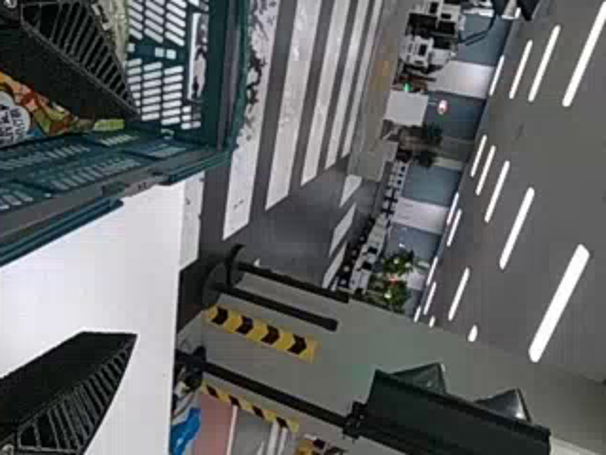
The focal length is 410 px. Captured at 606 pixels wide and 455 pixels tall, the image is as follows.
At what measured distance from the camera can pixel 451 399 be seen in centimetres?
175.3

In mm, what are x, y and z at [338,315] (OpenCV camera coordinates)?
(258, 661, 3100)

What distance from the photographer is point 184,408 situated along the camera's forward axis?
2.81m

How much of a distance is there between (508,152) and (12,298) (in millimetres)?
9178

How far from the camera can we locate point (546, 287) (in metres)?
4.39

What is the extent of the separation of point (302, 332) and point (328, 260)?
4.73 m

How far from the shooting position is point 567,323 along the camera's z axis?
3705 millimetres

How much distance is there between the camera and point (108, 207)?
0.29 meters

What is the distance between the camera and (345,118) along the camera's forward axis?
5433mm

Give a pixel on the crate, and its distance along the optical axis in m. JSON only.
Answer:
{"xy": [95, 181], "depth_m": 0.310}

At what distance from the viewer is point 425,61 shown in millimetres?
8523

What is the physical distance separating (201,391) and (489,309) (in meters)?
4.74

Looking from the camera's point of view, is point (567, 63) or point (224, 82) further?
point (567, 63)

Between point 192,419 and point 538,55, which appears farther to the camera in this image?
point 538,55

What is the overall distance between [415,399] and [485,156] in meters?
10.55

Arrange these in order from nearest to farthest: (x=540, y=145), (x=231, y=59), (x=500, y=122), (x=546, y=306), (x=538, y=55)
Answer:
1. (x=231, y=59)
2. (x=546, y=306)
3. (x=540, y=145)
4. (x=538, y=55)
5. (x=500, y=122)

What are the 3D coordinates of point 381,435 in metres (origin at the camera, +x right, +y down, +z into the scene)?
(0.328, 0.873, 1.738)

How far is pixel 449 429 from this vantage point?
1725 mm
